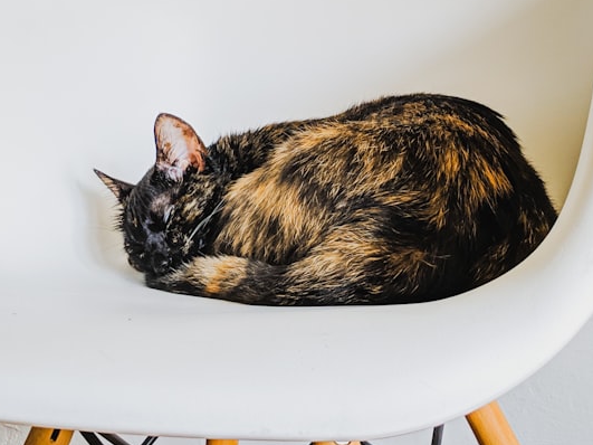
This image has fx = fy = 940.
Q1. Camera-to-sleeping cat at (337,205) range? [inches] Answer in a sentence.
A1. The estimated depth of the sleeping cat at (337,205) from the camera is 23.9 inches.

Q2. The point at (399,367) further away than the point at (423,277)? Write 1 for yes and 0 for no.
A2. 0

Q3. Which one's nearer, the point at (229,56) or the point at (340,233)? Answer in a sentence.
A3. Looking at the point at (229,56) and the point at (340,233), the camera sits closer to the point at (340,233).

